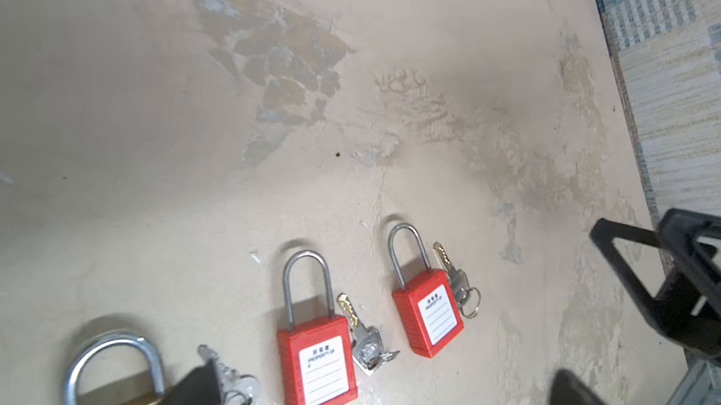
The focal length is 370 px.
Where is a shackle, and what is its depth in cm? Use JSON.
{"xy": [118, 338], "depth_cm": 17.4}
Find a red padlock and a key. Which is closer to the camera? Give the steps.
Red padlock: at (314, 345), depth ≈ 21.5 cm
Key: at (369, 354), depth ≈ 25.3 cm
Comparison: 21.5 < 25.3
Closer to the camera: red padlock
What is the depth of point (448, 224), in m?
0.315
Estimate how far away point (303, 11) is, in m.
0.269
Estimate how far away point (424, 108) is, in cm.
32.1
